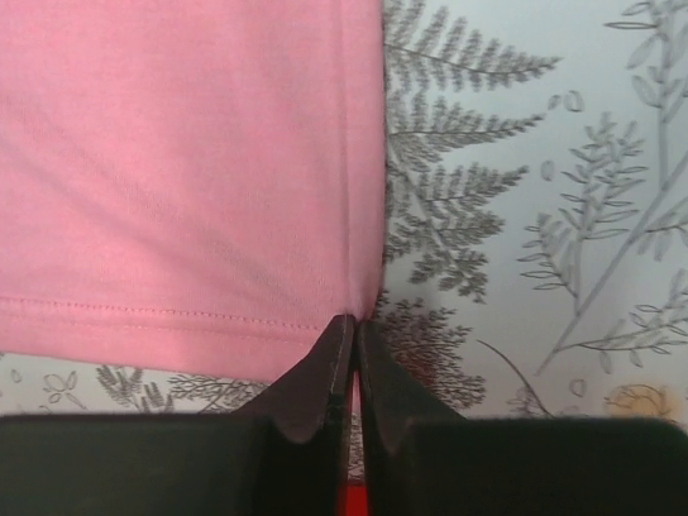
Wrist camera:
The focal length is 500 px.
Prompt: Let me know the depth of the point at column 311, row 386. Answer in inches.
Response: ~4 in

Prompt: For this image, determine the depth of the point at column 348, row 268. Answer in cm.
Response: ~14 cm

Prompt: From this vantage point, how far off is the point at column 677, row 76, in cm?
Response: ~11 cm

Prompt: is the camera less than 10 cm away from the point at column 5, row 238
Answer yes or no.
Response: No

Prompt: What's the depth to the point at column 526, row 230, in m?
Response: ~0.13 m

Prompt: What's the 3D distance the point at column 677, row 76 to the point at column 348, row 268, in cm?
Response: ~9 cm

